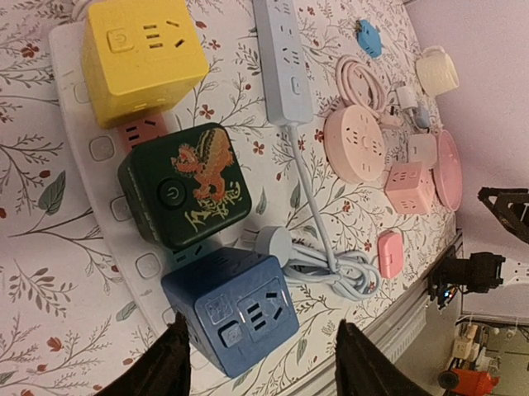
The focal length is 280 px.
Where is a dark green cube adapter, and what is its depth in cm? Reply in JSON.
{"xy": [183, 183], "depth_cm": 13.3}
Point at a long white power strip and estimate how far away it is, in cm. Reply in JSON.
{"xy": [142, 261], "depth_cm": 17.2}
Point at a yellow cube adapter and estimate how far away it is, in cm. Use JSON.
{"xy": [144, 58], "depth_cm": 12.4}
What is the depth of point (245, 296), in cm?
14.8
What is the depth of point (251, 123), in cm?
27.0
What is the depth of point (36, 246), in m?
0.152
